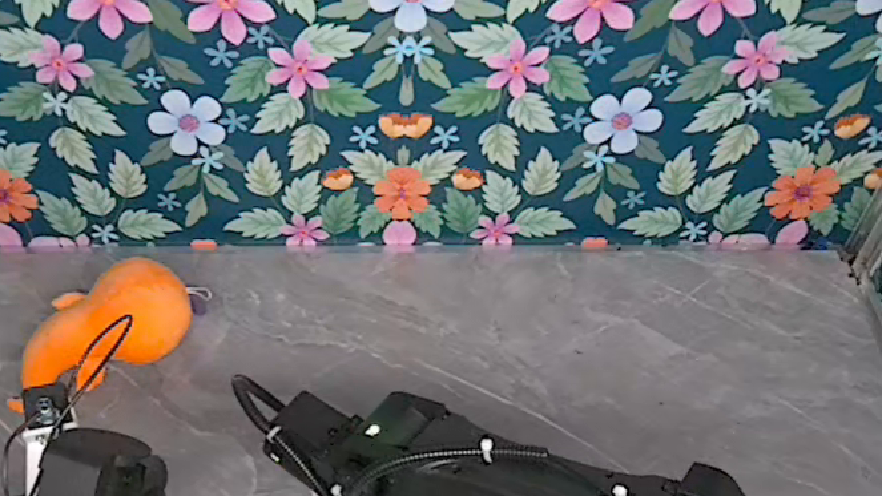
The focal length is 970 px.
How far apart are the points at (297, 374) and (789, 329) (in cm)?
58.6
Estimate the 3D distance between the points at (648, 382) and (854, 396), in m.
0.23
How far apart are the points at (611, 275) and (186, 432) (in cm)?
55.9
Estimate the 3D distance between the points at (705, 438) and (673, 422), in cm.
3.8
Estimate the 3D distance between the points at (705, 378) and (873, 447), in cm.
18.5
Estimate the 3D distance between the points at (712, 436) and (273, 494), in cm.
48.2
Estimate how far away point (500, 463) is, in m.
0.63
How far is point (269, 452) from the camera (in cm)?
78.3
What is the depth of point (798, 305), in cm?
118.1
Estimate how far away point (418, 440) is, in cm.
67.5
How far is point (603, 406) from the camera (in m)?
1.09
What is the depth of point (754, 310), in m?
1.18
